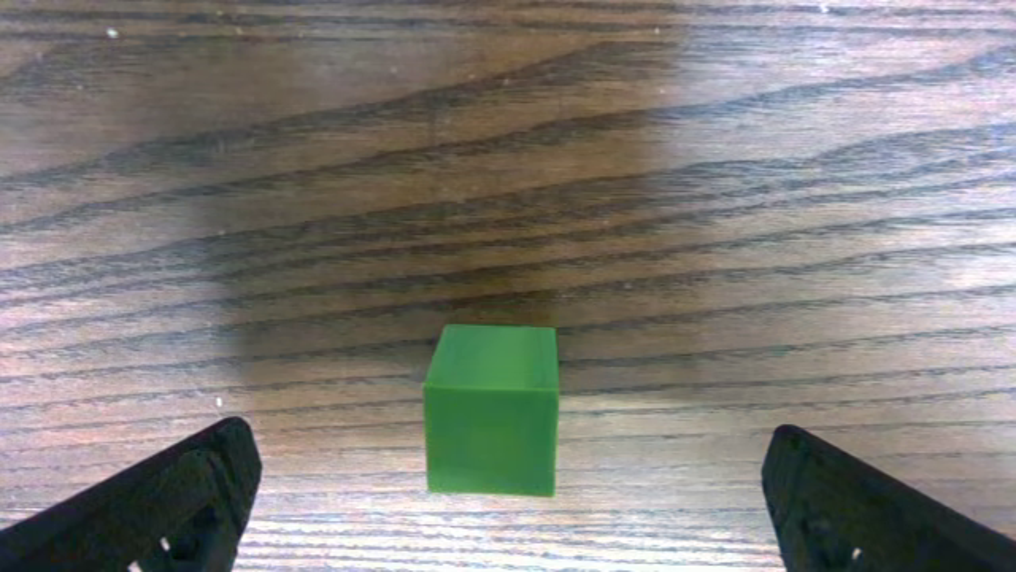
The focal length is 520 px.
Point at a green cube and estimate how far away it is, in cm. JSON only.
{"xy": [494, 404], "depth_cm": 9.6}
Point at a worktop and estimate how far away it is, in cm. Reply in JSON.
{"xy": [794, 189], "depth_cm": 10.6}
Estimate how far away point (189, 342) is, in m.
0.124
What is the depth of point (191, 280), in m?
0.118
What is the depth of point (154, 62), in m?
0.102
